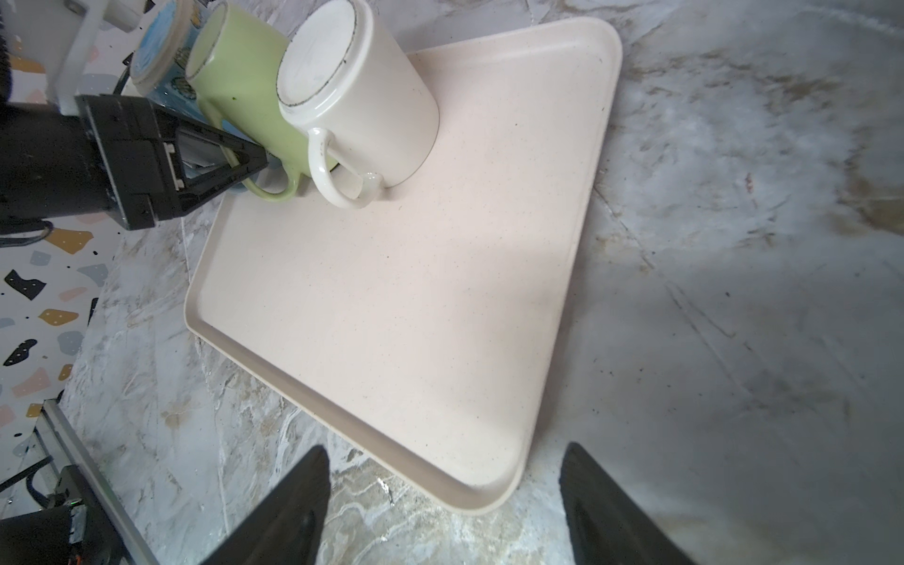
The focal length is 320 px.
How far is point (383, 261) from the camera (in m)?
0.235
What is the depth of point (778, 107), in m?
0.144
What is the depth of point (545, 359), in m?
0.157
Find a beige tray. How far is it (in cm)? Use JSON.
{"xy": [391, 310], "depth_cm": 22.1}
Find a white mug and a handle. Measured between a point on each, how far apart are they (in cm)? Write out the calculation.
White mug: at (353, 95), depth: about 18.1 cm
Handle: at (318, 136), depth: about 19.1 cm
Gap in the image plane: about 3.0 cm
Depth gap = 19.1 - 18.1 = 1.0 cm
Straight-line distance = sqrt(gap in the image plane^2 + depth gap^2) = sqrt(3.0^2 + 1.0^2) = 3.2 cm
